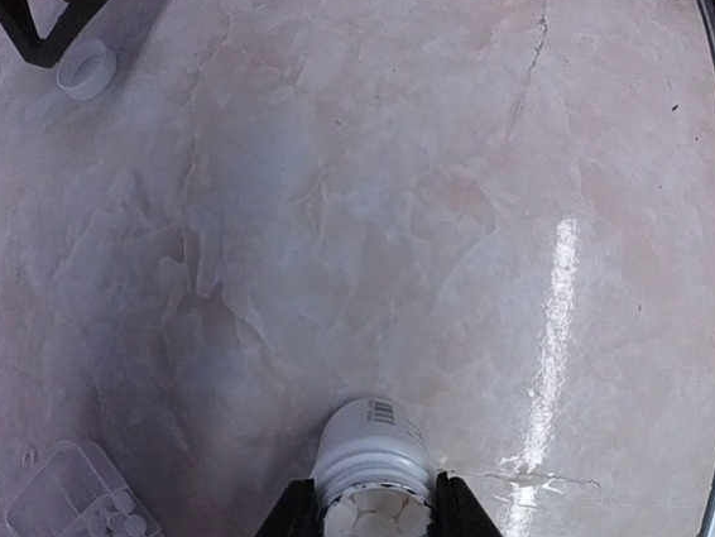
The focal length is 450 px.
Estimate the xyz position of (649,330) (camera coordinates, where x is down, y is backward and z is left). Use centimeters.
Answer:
(2.2, -13.7, -10.6)

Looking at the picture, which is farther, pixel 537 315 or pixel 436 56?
pixel 436 56

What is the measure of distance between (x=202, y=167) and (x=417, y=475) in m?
0.132

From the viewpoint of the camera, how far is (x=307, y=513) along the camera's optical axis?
82mm

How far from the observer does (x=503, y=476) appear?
131mm

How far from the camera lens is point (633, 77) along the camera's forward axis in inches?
6.22

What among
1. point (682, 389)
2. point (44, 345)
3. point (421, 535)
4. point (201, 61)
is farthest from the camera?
point (201, 61)

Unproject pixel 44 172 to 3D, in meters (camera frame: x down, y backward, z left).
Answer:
(-0.045, -0.169, 0.145)

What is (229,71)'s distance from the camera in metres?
0.170

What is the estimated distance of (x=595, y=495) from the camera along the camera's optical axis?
12.7cm

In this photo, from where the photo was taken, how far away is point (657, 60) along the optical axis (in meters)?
0.160

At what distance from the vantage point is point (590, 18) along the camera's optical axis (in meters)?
0.166

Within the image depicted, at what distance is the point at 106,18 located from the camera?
0.613 ft

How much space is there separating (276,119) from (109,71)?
0.096 metres

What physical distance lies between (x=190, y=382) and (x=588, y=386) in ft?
0.452

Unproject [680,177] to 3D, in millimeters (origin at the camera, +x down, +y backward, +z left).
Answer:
(-38, -147, -132)

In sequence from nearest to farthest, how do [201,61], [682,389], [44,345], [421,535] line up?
[421,535] → [682,389] → [44,345] → [201,61]

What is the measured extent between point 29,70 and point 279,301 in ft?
0.664

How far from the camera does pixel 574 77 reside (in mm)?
159

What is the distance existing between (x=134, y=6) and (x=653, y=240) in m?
0.265

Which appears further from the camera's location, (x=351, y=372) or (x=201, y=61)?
(x=201, y=61)

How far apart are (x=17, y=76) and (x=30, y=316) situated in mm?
143

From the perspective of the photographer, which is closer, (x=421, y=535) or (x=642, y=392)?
(x=421, y=535)
